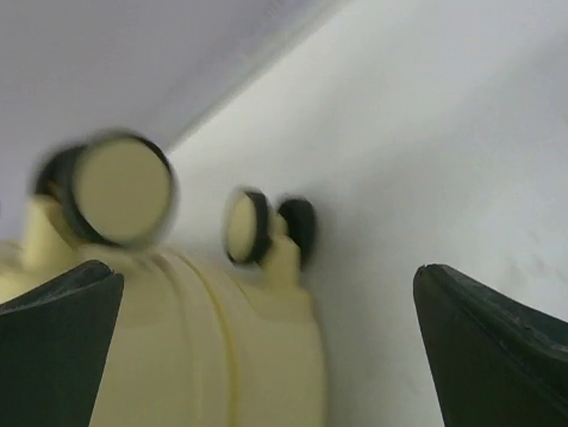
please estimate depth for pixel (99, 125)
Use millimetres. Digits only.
532

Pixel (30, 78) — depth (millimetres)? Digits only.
445

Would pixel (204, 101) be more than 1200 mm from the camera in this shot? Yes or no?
No

